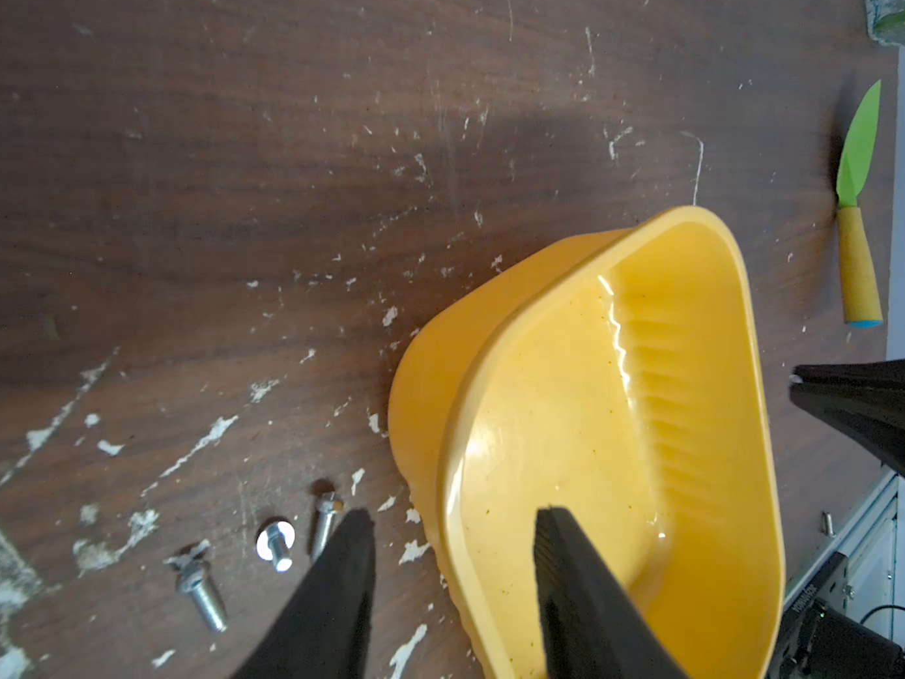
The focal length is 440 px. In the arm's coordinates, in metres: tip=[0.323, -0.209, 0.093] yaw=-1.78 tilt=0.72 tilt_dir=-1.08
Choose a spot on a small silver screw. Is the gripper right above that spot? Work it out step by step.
Small silver screw: pixel (277, 536)
Spot straight below the gripper: (330, 424)
Gap right in the image: about -0.019 m
Gap up in the image: about -0.032 m
Image right, in the arm's axes = (cos(yaw), sin(yaw)) = (cos(-1.78), sin(-1.78)) = (-0.208, -0.978)
Image up, in the arm's axes = (-sin(yaw), cos(yaw)) = (0.978, -0.208)
Move = gap right * image right + gap up * image up = -0.019 * (-0.208, -0.978) + (-0.032) * (0.978, -0.208) = (-0.027, 0.025) m
Goal = tip + move = (0.323, -0.209) + (-0.027, 0.025) = (0.296, -0.184) m
Length of the move = sqrt((-0.027)^2 + 0.025^2) = 0.037 m
Lined up (within 0.02 m)? 0.037 >= 0.02, so no
